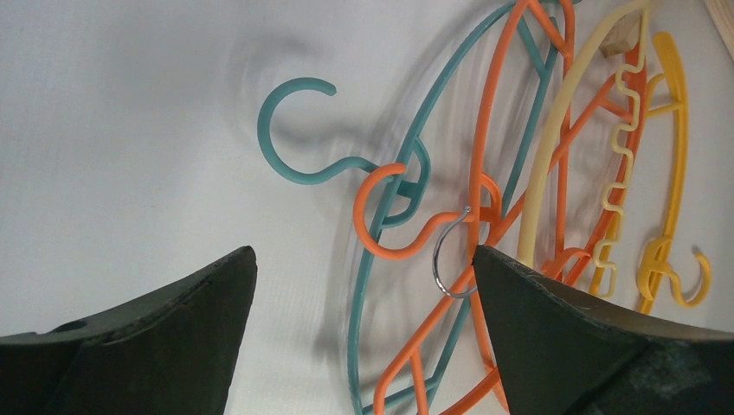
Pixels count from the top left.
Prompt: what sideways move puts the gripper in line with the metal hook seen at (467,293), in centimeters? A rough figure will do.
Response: right: 7

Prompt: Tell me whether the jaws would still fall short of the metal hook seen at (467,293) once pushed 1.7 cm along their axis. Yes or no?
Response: yes

